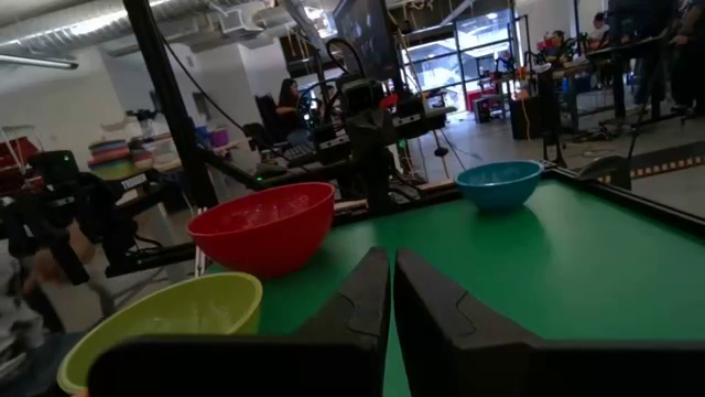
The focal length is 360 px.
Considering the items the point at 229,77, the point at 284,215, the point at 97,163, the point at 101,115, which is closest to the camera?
the point at 284,215

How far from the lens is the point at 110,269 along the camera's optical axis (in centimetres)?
79.3

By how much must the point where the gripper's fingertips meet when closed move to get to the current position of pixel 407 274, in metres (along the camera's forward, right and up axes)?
(-0.023, 0.002, 0.001)

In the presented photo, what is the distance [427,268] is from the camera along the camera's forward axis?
90mm

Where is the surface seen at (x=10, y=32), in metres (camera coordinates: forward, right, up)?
(3.774, -3.668, 1.778)

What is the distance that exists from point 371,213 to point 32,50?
503.5 cm

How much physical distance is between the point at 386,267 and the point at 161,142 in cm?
253.8

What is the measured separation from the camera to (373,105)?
601mm

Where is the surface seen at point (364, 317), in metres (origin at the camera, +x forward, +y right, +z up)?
(0.064, 0.001, -0.021)

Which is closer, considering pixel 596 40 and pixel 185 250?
pixel 185 250

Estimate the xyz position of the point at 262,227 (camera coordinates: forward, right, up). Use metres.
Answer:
(0.506, -0.132, -0.038)

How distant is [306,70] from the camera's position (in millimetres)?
5279

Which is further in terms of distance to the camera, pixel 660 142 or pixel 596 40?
pixel 596 40

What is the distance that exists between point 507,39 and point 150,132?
4.801 meters

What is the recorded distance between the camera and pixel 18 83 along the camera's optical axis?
3.825 meters

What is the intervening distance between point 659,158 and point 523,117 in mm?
1768

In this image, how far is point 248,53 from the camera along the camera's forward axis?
5.052 metres

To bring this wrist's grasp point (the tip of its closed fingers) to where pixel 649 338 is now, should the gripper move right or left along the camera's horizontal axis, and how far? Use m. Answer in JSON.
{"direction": "right", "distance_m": 0.239}

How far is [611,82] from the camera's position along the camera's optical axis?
425.4cm

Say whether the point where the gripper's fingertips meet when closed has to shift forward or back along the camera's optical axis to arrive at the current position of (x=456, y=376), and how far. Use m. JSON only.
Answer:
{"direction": "back", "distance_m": 0.053}

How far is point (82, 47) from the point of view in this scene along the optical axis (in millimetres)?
4036

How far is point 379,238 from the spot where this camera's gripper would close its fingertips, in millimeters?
547

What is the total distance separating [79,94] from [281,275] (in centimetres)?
478.4

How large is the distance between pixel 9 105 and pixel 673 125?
713.2 cm

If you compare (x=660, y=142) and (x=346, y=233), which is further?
(x=660, y=142)

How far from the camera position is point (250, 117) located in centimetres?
511.7

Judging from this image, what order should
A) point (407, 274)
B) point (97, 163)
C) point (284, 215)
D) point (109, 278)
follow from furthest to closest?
1. point (97, 163)
2. point (109, 278)
3. point (284, 215)
4. point (407, 274)
